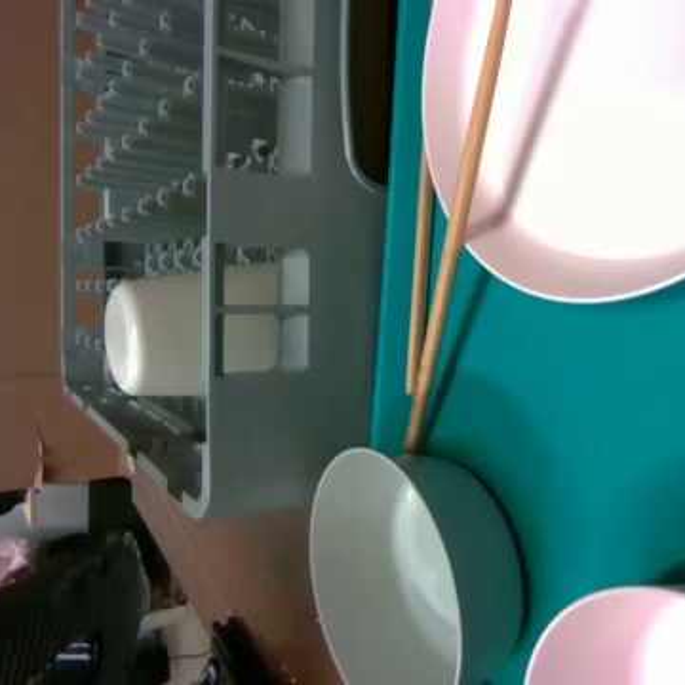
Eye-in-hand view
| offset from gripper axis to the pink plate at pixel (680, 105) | 7.8 cm right; 5.8 cm up. |
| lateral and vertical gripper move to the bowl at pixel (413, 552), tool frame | 1.3 cm left; 16.3 cm down. |
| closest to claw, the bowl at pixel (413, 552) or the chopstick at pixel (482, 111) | The chopstick. |
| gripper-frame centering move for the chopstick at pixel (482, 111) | 1.6 cm right; 5.3 cm up. |
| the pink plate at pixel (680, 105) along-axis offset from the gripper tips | 14.1 cm. |
